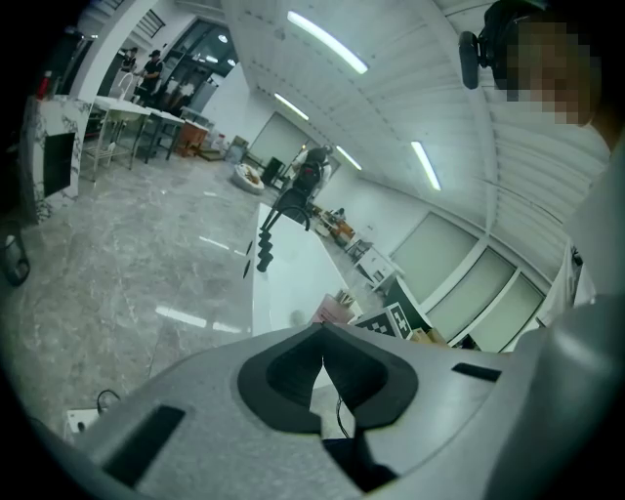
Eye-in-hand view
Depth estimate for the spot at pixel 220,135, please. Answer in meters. 3.887 m
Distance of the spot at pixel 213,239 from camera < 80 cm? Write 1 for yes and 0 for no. 0
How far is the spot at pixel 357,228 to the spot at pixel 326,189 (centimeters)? 279.4 cm
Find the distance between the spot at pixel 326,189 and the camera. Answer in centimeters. 665.4 cm
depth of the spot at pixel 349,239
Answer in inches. 192.5 in
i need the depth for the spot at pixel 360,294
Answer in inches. 111.0 in
